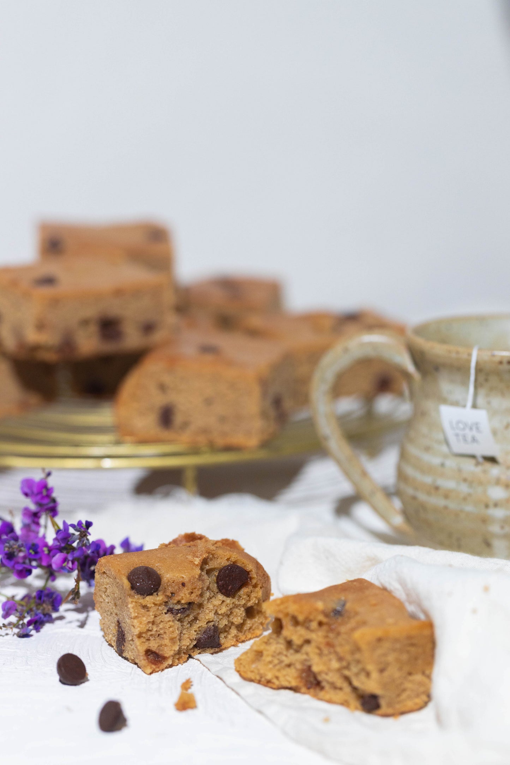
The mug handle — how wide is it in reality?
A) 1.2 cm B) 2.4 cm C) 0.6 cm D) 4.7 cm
D
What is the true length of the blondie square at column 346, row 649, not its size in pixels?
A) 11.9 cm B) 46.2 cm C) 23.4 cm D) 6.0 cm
D
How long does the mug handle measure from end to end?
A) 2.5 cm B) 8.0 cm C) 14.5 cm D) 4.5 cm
B
